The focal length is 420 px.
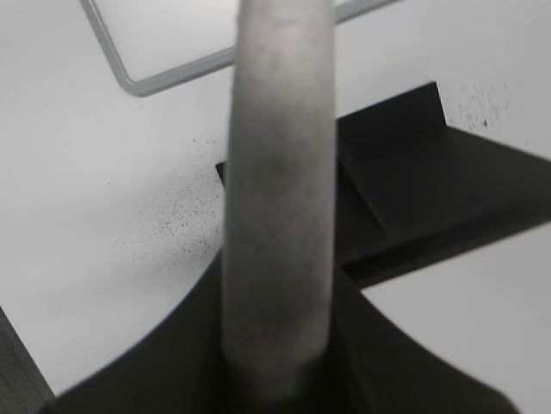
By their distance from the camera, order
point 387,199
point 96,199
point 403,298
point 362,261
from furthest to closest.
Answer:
point 403,298 > point 96,199 > point 387,199 > point 362,261

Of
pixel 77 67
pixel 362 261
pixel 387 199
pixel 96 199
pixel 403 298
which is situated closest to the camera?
pixel 362 261

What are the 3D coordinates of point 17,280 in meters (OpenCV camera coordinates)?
(-0.186, 0.064, 0.305)

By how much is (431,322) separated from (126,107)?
275 mm

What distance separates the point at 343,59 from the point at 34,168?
215 millimetres

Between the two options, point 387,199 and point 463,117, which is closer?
point 387,199

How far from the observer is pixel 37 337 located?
320 mm

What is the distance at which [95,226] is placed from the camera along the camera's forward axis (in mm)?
296

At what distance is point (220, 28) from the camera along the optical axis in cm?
25.7

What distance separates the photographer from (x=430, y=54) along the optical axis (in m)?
0.27

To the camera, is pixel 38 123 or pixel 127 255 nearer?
pixel 38 123

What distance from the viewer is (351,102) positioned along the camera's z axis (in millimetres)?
280

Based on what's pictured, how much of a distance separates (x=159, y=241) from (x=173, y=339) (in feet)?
0.78

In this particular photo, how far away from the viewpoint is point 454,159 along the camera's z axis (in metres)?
0.23

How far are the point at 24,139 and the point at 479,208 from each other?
270 millimetres

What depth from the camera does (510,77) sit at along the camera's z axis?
0.919ft

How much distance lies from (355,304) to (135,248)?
24.6cm

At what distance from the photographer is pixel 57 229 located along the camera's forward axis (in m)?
0.30

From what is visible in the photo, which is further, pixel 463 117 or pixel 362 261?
pixel 463 117

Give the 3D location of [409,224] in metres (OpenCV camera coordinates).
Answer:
(0.057, 0.015, 0.183)

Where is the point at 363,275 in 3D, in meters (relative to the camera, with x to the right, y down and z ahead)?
(0.036, 0.036, 0.178)

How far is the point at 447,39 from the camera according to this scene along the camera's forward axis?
0.27 m
